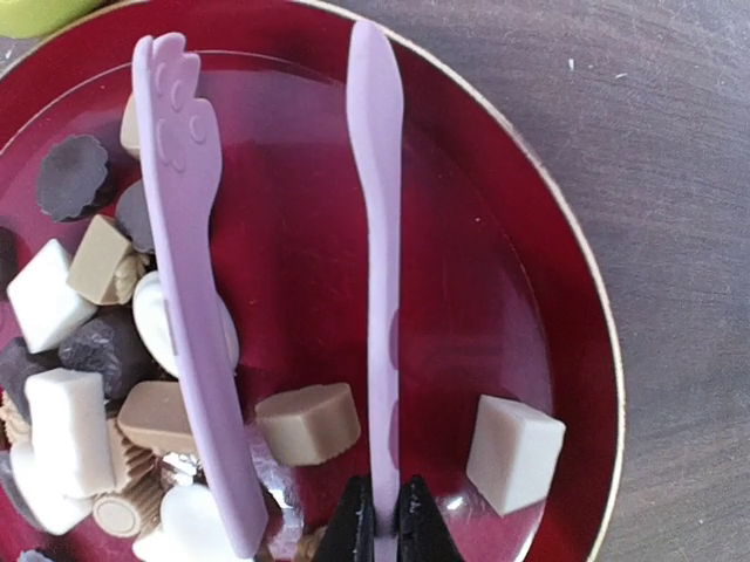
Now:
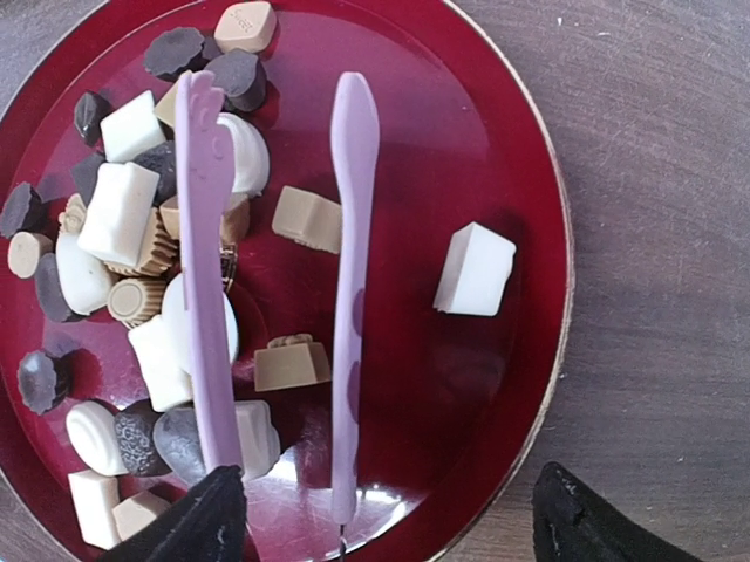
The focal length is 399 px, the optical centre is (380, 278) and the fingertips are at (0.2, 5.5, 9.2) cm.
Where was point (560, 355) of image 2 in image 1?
[608, 517]
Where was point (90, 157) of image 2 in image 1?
[9, 349]
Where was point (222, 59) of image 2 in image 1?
[131, 193]
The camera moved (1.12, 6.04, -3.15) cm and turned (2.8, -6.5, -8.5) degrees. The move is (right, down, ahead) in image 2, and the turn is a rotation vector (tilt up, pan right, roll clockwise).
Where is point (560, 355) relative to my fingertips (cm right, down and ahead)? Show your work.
Same point in image 1: (608, 517)
Lens distortion: too large to triangulate
Depth by eye ≈ 10.9 cm
Right of the camera ≈ 5.4 cm
Down from the camera ≈ 2.3 cm
From the fingertips = (right, down, depth) − fingertips = (5.4, 2.3, 10.9) − (0.2, 5.5, 9.2) = (5.2, -3.2, 1.7) cm
If I closed now, would that point be between the fingertips? no
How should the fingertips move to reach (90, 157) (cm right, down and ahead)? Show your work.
Same point in image 1: (9, 349)
Lens distortion: too large to triangulate
Depth by eye ≈ 12.9 cm
Right of the camera ≈ -12.0 cm
Down from the camera ≈ -5.0 cm
From the fingertips = (right, down, depth) − fingertips = (-12.0, -5.0, 12.9) − (0.2, 5.5, 9.2) = (-12.2, -10.5, 3.7) cm
If I closed now, would that point be between the fingertips? no
